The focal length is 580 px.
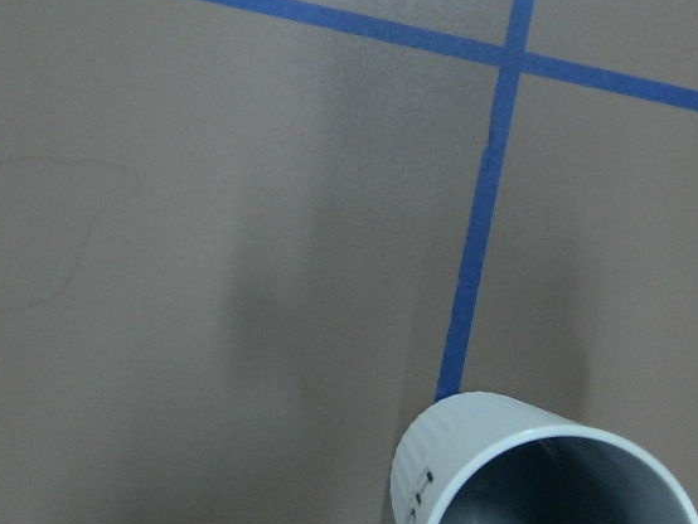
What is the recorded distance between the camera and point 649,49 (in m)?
0.273

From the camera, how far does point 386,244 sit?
0.856 ft

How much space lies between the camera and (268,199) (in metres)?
0.262

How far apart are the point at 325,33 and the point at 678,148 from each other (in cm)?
17.4

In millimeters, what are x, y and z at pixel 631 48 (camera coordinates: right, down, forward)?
(135, -102, 273)

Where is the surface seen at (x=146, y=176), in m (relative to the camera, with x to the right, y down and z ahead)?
(-0.090, -0.038, 0.261)

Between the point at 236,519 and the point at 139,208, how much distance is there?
0.140 metres

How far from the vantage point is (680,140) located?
26.9 centimetres

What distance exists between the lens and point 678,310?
0.262m

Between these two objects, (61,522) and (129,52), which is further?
(129,52)

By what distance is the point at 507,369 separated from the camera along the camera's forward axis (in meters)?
0.257

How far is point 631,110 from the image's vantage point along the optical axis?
0.270m

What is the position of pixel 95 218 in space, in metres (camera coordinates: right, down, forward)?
(-0.111, -0.019, 0.259)

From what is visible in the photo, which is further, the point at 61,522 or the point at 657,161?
the point at 657,161

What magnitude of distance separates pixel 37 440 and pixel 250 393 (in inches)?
3.54

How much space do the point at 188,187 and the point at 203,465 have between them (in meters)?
0.120

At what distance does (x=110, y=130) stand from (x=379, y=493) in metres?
0.198

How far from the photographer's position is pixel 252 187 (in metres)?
0.262

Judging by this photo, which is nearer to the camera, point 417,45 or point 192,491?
point 192,491

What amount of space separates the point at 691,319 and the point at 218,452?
21.9 centimetres

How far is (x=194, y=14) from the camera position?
269 millimetres
